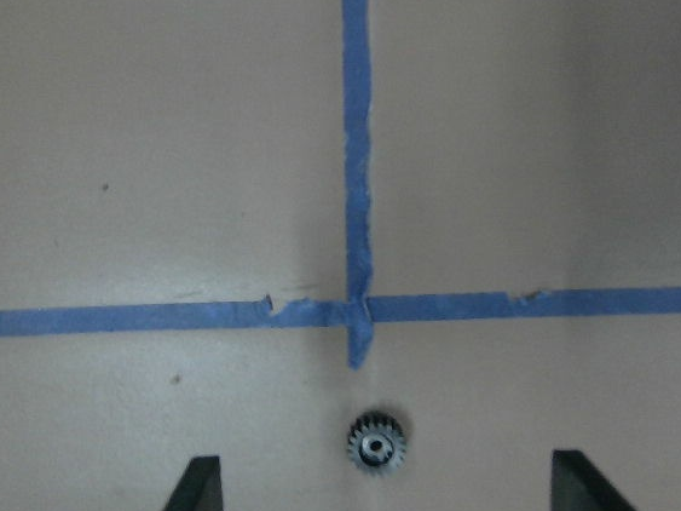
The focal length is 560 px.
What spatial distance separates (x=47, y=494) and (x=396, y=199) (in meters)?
0.178

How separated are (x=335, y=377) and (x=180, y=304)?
6.4 cm

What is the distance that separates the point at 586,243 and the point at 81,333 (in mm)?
191

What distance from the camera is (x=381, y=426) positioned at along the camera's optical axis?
8.23 inches

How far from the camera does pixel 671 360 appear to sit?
0.210m

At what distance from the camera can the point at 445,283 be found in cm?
20.8

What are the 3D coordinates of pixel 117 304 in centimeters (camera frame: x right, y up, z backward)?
(-8.3, -1.8, -21.0)

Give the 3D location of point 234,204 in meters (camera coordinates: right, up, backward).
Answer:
(-0.039, 0.019, -0.205)

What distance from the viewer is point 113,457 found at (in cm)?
21.7

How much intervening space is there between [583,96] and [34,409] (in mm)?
236

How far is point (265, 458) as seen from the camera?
8.51 inches

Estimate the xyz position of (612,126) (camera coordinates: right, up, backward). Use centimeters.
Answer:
(9.8, 4.6, -20.1)

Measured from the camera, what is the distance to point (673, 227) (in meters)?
0.205

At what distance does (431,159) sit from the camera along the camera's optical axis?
20.3 centimetres

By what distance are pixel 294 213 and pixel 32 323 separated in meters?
0.108

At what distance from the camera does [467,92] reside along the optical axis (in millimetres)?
200

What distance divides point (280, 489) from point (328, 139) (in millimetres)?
135

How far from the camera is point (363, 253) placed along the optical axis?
0.207 metres
